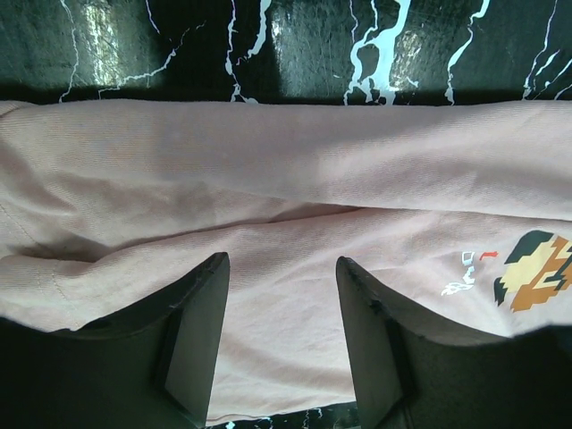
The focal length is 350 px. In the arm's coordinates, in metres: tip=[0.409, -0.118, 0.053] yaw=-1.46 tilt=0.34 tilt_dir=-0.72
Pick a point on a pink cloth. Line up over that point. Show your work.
Pink cloth: pixel (448, 200)
Going straight down, the gripper lands at: (271, 229)
Error right in the image ≈ 0.082 m
Error up in the image ≈ 0.014 m
Image right, in the arm's axes = (cos(yaw), sin(yaw)) = (cos(-1.46), sin(-1.46)) = (0.111, -0.994)
Image up, in the arm's axes = (-sin(yaw), cos(yaw)) = (0.994, 0.111)
Move = error right × image right + error up × image up = 0.082 × (0.111, -0.994) + 0.014 × (0.994, 0.111) = (0.023, -0.080) m
Target = tip + move = (0.409, -0.118) + (0.023, -0.080) = (0.432, -0.198) m
Distance to move = √(0.023² + (-0.080)²) = 0.083 m
Lined up already (within 0.02 m)? 0.083 ≥ 0.02, so no
